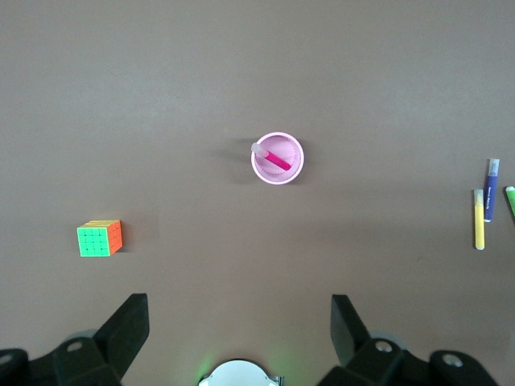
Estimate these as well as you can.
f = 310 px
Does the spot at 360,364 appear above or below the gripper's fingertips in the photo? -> below
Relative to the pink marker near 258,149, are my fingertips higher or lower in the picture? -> lower
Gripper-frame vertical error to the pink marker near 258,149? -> up by 110 millimetres
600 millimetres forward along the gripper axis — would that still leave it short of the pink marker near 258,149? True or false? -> false
